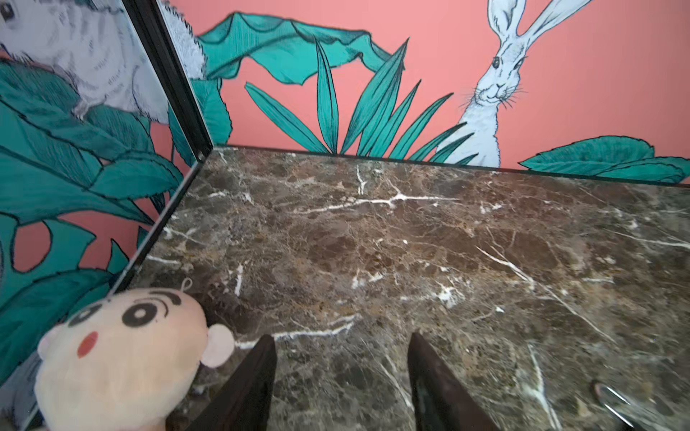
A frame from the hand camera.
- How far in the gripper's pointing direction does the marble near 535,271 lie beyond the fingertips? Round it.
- I'd say 20cm.
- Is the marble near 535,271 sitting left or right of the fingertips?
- I'm going with right.
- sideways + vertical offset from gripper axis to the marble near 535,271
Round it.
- The gripper should go 28cm right and 14cm down.
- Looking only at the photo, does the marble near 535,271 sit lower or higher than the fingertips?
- In the photo, the marble near 535,271 appears higher than the fingertips.
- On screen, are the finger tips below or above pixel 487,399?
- In the camera image, the finger tips are above pixel 487,399.
